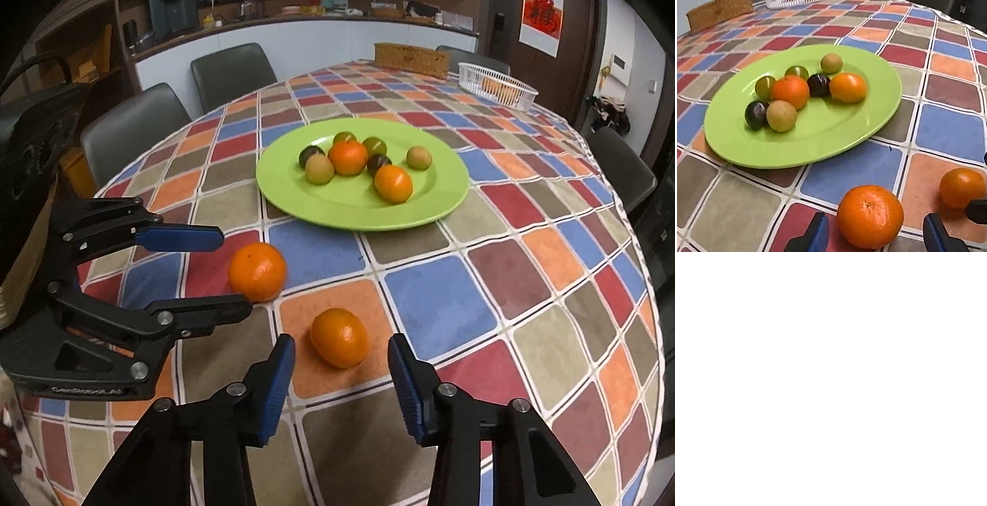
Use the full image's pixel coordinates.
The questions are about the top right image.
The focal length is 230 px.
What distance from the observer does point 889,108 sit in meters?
0.200

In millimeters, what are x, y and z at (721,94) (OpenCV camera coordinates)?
(-140, -43, 261)

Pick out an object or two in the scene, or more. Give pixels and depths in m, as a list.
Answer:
- rounder orange (870, 217): 0.115 m
- green plate (878, 101): 0.217 m

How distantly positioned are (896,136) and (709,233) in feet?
0.601

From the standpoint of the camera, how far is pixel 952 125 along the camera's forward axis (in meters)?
0.205

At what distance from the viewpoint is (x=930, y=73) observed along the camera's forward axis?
28.4cm

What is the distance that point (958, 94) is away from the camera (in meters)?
0.243

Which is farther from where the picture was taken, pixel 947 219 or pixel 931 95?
pixel 931 95

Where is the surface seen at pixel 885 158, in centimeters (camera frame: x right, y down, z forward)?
(4.4, 2.7, 18.3)

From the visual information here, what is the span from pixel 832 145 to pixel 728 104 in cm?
14.8

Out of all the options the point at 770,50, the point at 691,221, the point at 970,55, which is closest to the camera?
the point at 691,221

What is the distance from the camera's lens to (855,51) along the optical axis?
0.301 metres

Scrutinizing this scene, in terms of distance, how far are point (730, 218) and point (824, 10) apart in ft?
1.930

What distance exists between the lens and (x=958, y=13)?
1409 mm

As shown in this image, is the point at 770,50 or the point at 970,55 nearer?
the point at 970,55

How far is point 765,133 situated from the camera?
0.215 meters

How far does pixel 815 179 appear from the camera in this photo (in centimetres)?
17.6
